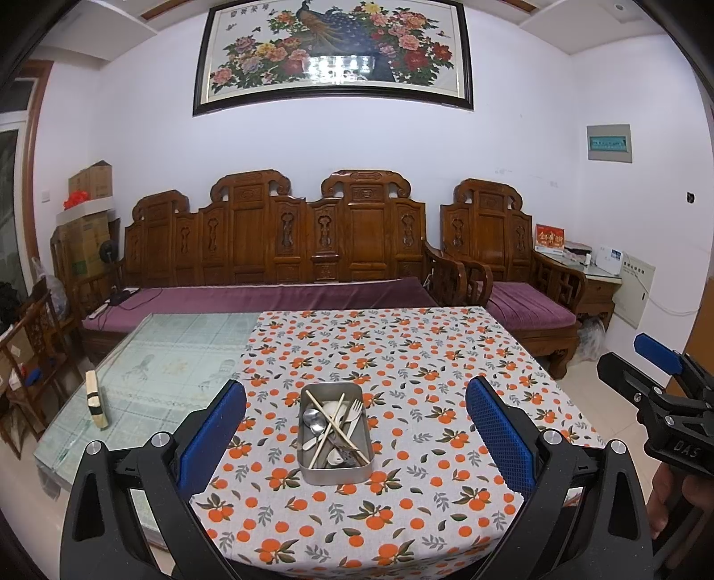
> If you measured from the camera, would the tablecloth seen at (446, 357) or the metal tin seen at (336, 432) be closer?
The metal tin.
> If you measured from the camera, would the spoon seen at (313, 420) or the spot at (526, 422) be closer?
The spot at (526, 422).
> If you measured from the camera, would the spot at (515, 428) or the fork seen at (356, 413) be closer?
The spot at (515, 428).
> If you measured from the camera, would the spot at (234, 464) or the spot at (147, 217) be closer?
The spot at (234, 464).
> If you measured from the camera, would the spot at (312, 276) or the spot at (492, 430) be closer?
The spot at (492, 430).
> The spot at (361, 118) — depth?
Approx. 136.7cm.
